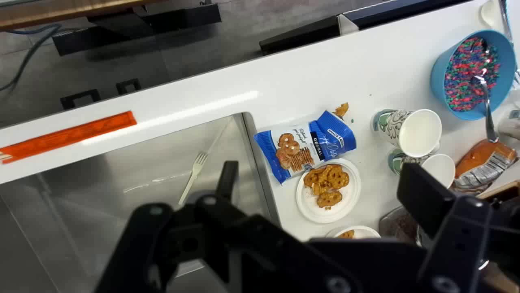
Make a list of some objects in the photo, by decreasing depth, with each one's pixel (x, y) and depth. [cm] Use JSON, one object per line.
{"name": "white plastic fork", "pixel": [198, 163], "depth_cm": 76.7}
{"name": "orange snack bag", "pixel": [484, 162], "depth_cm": 68.3}
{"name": "metal spoon", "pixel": [492, 137], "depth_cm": 66.8}
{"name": "white plate", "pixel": [360, 232], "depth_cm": 66.8}
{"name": "white plate", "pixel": [306, 200], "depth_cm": 65.2}
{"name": "blue bowl", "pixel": [505, 51], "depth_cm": 62.1}
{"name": "blue pretzel bag", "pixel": [289, 151], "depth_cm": 56.4}
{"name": "paper cup", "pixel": [418, 133], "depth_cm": 55.3}
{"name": "orange tape strip", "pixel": [32, 147], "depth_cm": 49.3}

